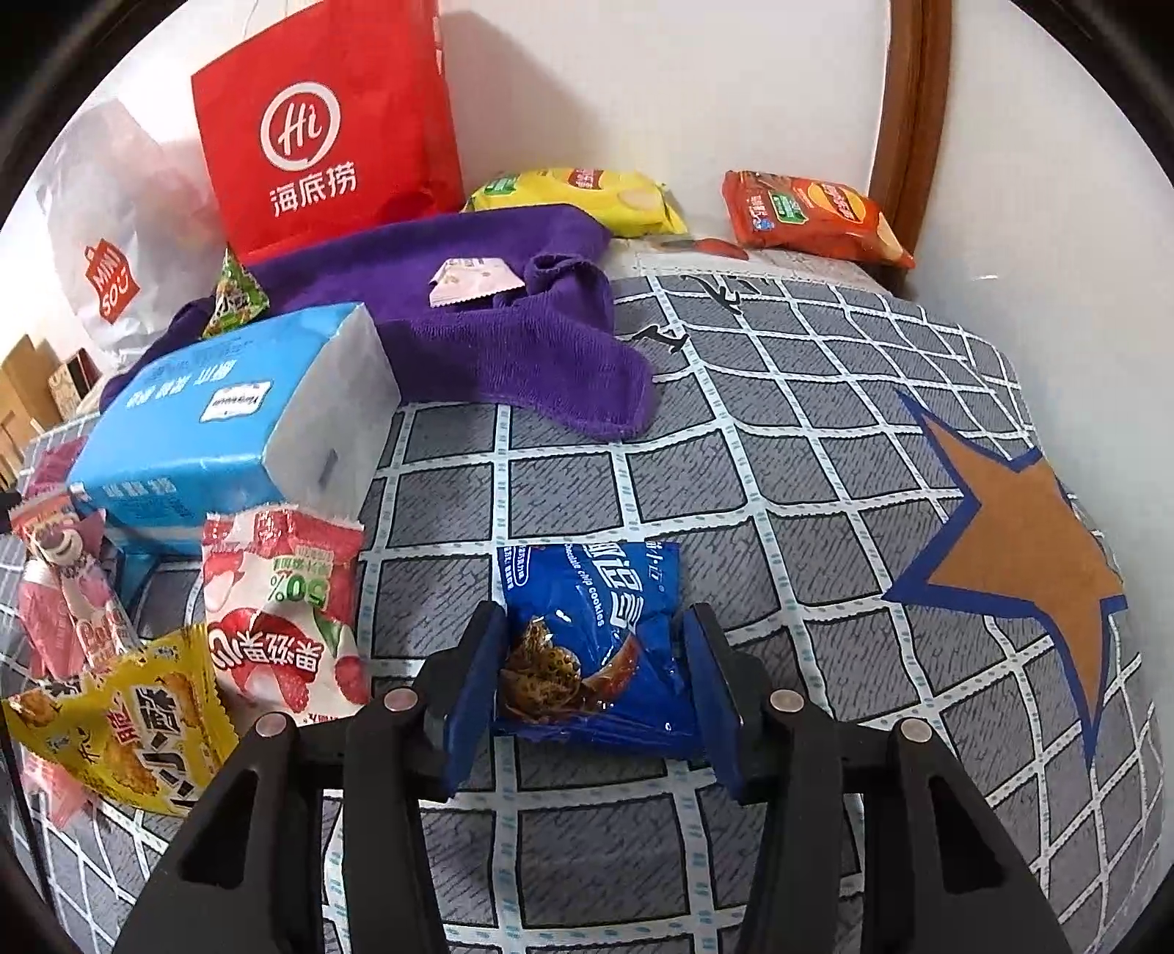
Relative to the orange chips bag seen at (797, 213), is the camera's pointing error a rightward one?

No.

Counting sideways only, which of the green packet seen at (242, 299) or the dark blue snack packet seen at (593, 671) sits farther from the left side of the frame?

The dark blue snack packet.

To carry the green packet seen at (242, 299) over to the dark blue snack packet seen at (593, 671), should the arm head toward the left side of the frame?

No.

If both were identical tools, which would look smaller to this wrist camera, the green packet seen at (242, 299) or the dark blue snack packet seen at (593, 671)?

The green packet.

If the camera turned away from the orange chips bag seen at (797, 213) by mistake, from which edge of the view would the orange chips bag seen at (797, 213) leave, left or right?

Right.

